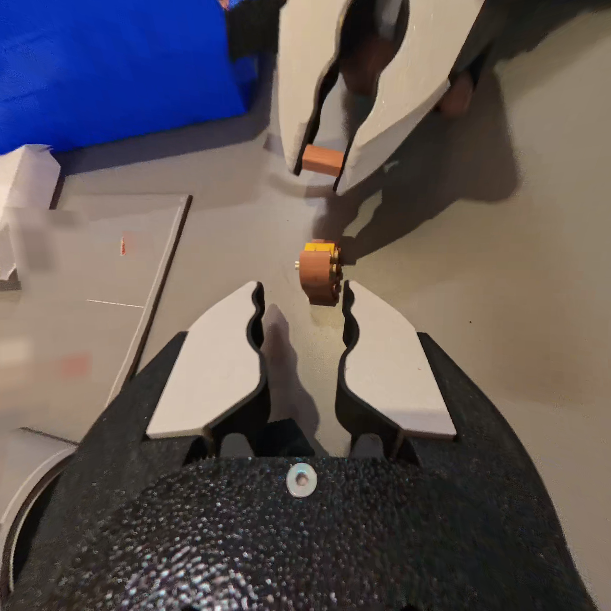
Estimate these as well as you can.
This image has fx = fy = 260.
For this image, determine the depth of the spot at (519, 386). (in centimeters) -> 12.3 centimetres
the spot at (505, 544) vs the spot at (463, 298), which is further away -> the spot at (463, 298)
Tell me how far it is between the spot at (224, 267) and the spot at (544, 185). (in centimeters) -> 20.2 centimetres
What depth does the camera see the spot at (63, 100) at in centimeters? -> 20.4 centimetres
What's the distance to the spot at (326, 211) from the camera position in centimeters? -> 17.5 centimetres
